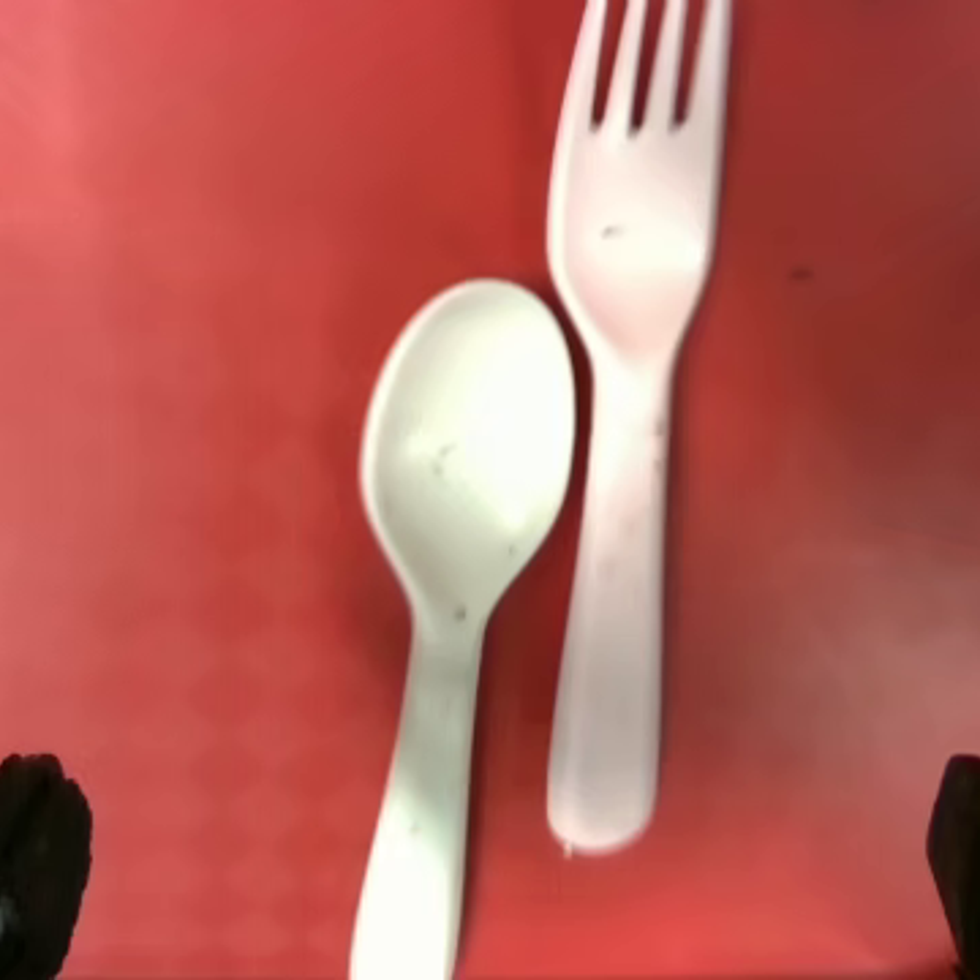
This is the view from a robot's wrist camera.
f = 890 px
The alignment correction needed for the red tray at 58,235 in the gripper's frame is 6.4 cm to the left and 5.0 cm up.
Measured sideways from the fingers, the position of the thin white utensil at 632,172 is 1.9 cm to the right.
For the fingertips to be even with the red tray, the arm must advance 5.9 cm.
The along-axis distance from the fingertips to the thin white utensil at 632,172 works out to 6.9 cm.
